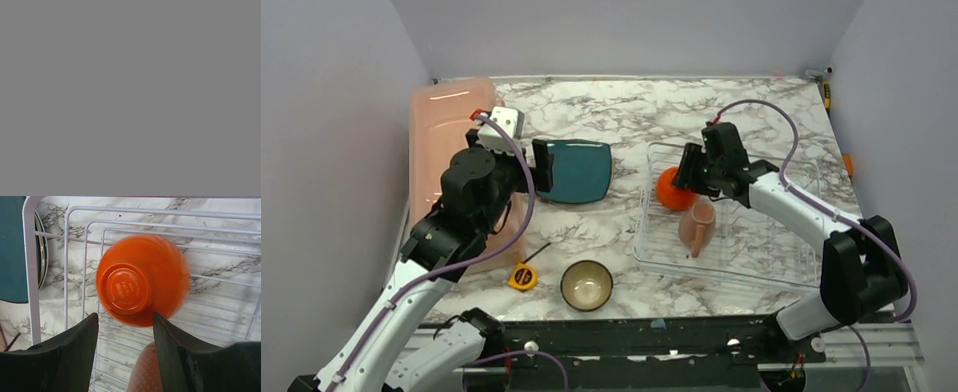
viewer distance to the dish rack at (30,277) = 14.8 centimeters.
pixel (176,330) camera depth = 9.6 centimeters.
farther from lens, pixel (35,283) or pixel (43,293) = Pixel (43,293).
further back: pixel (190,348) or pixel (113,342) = Pixel (113,342).
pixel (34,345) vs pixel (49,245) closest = Pixel (34,345).
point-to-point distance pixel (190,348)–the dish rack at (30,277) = 14.9 centimeters.
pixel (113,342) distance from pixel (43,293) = 16.7 centimeters.
